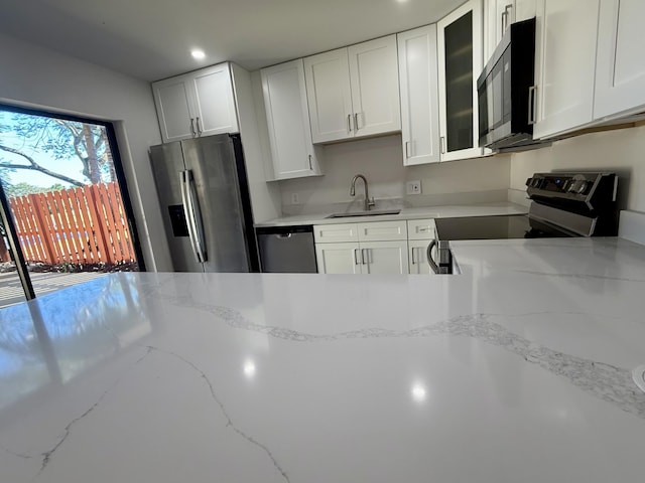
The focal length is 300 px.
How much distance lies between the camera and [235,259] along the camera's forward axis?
268 centimetres

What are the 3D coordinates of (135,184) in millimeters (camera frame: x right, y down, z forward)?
(-1647, -502, 2617)

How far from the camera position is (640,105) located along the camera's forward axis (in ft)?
2.21

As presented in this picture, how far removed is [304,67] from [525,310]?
8.69 ft

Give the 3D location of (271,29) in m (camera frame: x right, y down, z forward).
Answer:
(-0.36, -1.49, 2.09)

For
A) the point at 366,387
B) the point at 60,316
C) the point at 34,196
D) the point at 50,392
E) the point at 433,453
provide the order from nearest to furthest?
the point at 433,453
the point at 366,387
the point at 50,392
the point at 60,316
the point at 34,196

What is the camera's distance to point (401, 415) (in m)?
0.37

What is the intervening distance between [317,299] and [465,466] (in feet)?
1.71

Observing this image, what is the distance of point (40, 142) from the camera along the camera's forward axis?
6.89 ft

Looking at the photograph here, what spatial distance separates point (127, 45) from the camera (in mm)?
2092

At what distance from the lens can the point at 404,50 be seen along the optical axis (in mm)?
2350

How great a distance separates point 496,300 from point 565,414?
36 cm

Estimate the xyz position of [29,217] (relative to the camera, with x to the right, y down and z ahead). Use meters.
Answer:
(-1.98, -0.16, 2.01)

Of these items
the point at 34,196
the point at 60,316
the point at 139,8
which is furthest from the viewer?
the point at 34,196

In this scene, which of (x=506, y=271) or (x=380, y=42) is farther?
(x=380, y=42)

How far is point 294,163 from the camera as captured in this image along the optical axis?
2.82 metres

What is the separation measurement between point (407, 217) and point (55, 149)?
2680mm

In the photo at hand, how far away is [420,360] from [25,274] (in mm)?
2526

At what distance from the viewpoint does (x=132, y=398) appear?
46 cm

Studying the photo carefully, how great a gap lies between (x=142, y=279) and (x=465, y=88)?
95.2 inches

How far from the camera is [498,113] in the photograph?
1471mm

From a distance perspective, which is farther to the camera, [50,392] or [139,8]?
[139,8]
